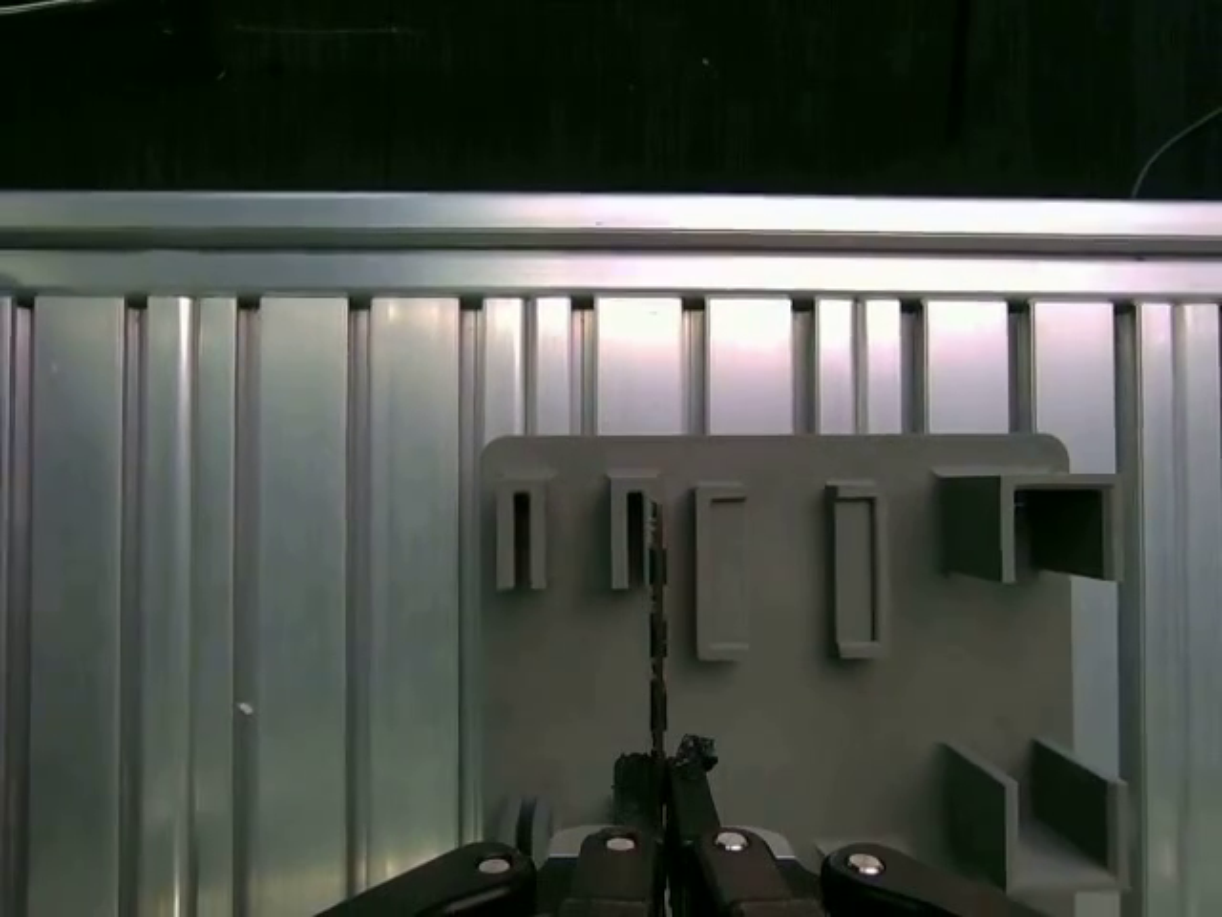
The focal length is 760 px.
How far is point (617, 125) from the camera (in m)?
1.08
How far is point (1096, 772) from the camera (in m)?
0.23
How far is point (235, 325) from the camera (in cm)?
26.6
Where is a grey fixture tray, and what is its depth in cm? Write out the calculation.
Location: (871, 658)
Endpoints: (484, 664), (1070, 664)
Size in pixels = 1070 - 484 = 586 px
True size: about 20.6 cm
Depth = focal length * true size / size in pixels = 760 * 20.6 / 586 = 26.7 cm
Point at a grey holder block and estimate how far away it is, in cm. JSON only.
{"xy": [1007, 524], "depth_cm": 22.7}
